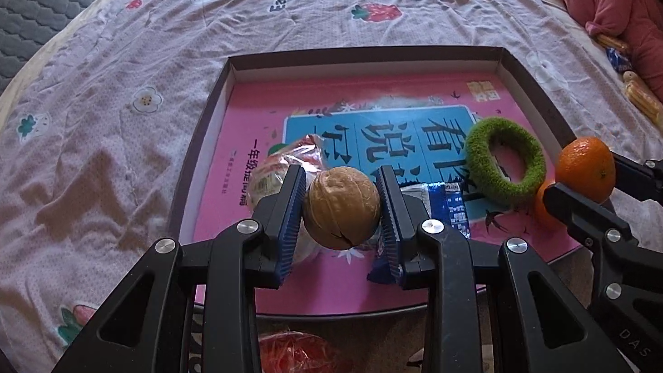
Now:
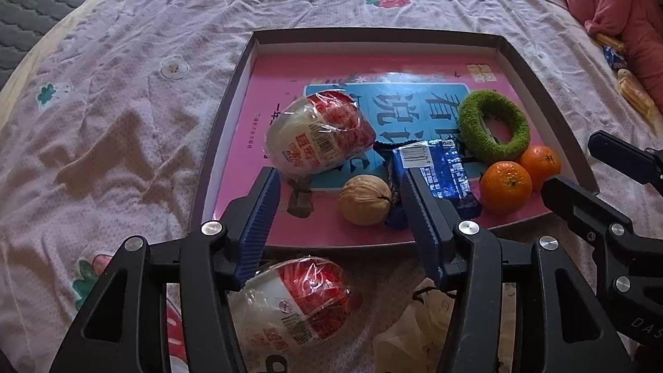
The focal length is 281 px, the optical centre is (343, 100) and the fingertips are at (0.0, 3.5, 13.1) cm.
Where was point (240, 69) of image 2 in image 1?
[213, 100]
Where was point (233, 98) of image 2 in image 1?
[205, 134]
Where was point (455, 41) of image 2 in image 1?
[452, 56]
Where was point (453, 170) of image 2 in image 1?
[455, 221]
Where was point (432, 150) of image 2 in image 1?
[431, 195]
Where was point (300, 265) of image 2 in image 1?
[276, 343]
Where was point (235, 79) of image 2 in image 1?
[207, 113]
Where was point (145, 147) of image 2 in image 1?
[118, 190]
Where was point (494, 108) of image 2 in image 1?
[504, 138]
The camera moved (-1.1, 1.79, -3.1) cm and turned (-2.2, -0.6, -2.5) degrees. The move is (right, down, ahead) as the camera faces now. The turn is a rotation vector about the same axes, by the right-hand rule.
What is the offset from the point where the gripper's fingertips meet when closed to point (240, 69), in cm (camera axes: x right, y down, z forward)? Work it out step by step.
Same point in image 1: (213, 100)
Lens distortion: too large to triangulate
Estimated depth ≈ 25.4 cm
Right of the camera ≈ -9.8 cm
Down from the camera ≈ -3.0 cm
From the fingertips = (right, down, depth) − fingertips = (-9.8, -3.0, 25.4) − (0.0, 3.5, 13.1) = (-9.8, -6.5, 12.3) cm
Between the fingers? no
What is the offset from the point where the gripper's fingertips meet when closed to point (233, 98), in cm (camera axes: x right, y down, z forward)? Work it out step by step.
Same point in image 1: (205, 134)
Lens distortion: too large to triangulate
Estimated depth ≈ 23.5 cm
Right of the camera ≈ -9.7 cm
Down from the camera ≈ -0.2 cm
From the fingertips = (right, down, depth) − fingertips = (-9.7, -0.2, 23.5) − (0.0, 3.5, 13.1) = (-9.7, -3.7, 10.4) cm
Between the fingers? no
